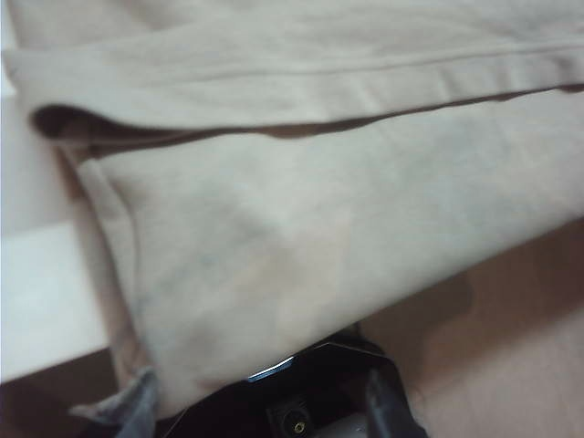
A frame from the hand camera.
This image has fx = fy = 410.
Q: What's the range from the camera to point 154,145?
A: 157mm
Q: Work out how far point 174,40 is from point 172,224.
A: 72mm
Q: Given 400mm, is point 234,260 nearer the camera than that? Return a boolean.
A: true
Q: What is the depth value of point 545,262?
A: 1206mm
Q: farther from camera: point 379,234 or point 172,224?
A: point 379,234
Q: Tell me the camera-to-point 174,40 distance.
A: 161mm
